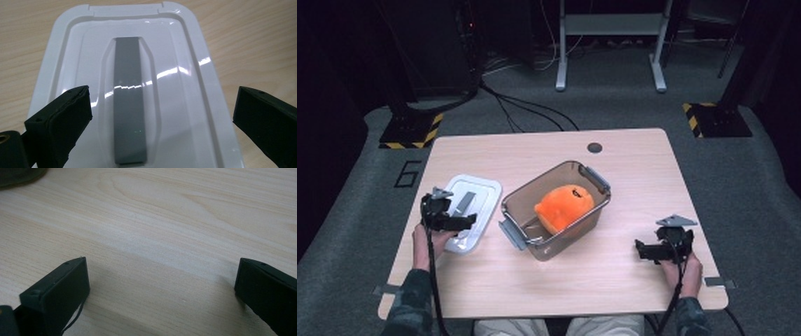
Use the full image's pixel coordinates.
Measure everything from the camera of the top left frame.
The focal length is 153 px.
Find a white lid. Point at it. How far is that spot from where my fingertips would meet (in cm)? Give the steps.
Where the fingertips would meet: pixel (161, 94), depth ≈ 11.4 cm
White lid: pixel (88, 63), depth ≈ 16.0 cm
Forward = object depth − fingertip depth = 16.0 − 11.4 = 4.6 cm
Right of the fingertips ≈ -7.4 cm
Down from the fingertips ≈ -2.9 cm
Total distance = √(forward² + right² + down²) = √(4.6² + (-7.4)² + (-2.9)²) = 9.2 cm
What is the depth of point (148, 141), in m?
0.132
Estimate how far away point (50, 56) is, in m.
0.157
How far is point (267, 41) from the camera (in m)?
0.184
